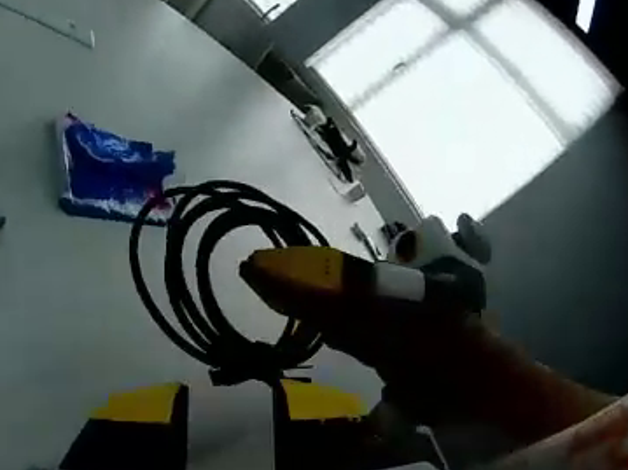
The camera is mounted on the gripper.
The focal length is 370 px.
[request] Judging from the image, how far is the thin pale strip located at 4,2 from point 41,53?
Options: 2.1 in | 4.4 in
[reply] 4.4 in
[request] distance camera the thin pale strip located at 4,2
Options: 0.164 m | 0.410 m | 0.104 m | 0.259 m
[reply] 0.259 m
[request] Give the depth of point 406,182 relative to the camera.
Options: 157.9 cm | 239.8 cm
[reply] 239.8 cm
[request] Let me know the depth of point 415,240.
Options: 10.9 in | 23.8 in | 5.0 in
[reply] 10.9 in
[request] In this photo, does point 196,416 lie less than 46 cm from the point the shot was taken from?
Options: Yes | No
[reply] Yes
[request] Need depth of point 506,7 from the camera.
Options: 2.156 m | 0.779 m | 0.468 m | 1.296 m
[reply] 2.156 m
